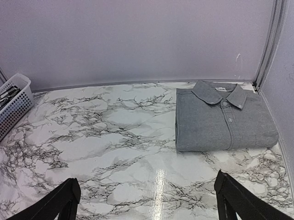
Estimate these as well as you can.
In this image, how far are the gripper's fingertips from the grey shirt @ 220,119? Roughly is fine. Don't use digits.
thirteen inches

